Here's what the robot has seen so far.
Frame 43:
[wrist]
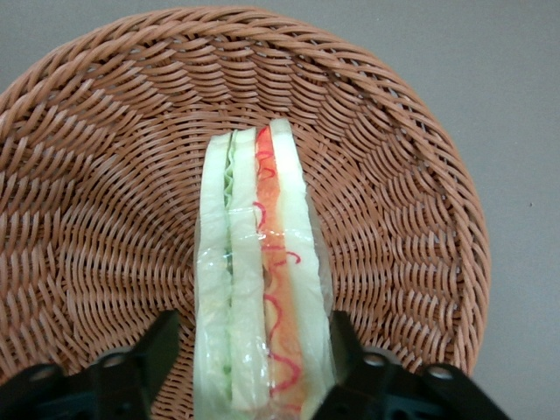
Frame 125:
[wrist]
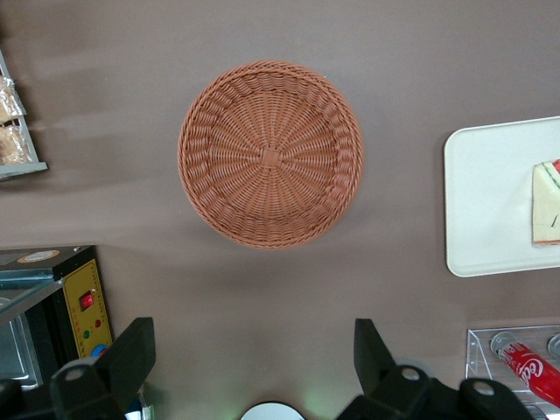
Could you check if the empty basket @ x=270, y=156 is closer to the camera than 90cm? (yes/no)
yes
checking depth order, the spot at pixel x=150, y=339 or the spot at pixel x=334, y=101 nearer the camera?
Looking at the spot at pixel x=150, y=339 and the spot at pixel x=334, y=101, the camera sits closer to the spot at pixel x=150, y=339.
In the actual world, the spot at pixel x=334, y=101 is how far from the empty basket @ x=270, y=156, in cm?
Measured point to point, the spot at pixel x=334, y=101 and the empty basket @ x=270, y=156 are 13.7cm apart.
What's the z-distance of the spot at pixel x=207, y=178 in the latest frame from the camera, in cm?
Looking through the camera, the spot at pixel x=207, y=178 in the latest frame is about 58.0cm away.
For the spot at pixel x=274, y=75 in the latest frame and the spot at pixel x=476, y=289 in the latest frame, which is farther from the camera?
Between the spot at pixel x=274, y=75 in the latest frame and the spot at pixel x=476, y=289 in the latest frame, the more distant from the lens is the spot at pixel x=476, y=289 in the latest frame.
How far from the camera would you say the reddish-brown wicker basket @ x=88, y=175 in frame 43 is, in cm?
The distance between the lens and the reddish-brown wicker basket @ x=88, y=175 in frame 43 is 21.1cm.
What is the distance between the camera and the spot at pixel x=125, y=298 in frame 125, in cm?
The picture puts the spot at pixel x=125, y=298 in frame 125 at a depth of 65.8cm.
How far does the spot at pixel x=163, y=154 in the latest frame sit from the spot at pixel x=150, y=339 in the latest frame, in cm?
distance from the spot at pixel x=150, y=339 in the latest frame to the spot at pixel x=163, y=154 in the latest frame is roughly 49.5cm
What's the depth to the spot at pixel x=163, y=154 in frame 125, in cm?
In camera coordinates, the spot at pixel x=163, y=154 in frame 125 has a depth of 59.1cm.
